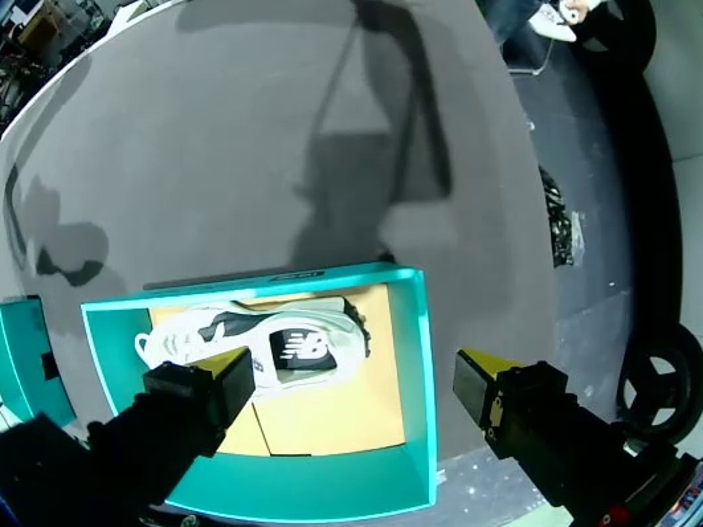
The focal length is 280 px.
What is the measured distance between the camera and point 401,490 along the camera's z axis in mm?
268

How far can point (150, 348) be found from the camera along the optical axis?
0.921 ft

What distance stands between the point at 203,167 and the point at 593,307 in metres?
1.932

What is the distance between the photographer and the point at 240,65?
13.23 inches

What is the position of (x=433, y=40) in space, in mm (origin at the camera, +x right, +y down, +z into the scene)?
(134, -379, 350)

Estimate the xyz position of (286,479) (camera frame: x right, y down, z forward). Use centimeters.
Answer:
(-9.7, 30.9, 30.4)

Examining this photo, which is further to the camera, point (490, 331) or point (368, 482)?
point (490, 331)

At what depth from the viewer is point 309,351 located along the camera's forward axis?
1.003 feet

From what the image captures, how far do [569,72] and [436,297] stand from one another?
6.993 ft

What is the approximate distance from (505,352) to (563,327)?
4.145ft

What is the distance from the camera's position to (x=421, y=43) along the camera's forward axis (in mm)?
349

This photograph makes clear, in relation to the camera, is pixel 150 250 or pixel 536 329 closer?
pixel 150 250

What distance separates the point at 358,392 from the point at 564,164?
160.6cm

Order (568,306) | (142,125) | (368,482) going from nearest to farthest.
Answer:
1. (368,482)
2. (142,125)
3. (568,306)

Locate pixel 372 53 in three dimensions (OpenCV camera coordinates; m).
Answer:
(0.028, -0.325, 0.346)

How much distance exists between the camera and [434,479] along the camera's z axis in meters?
0.235

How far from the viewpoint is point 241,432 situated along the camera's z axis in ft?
1.159

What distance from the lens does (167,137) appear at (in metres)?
0.335

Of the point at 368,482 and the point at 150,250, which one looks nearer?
the point at 368,482

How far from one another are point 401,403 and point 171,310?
35.3cm

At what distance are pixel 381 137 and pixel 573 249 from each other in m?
1.446

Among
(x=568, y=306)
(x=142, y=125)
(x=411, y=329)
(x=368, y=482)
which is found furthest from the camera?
(x=568, y=306)

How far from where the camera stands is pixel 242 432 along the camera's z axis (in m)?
0.353
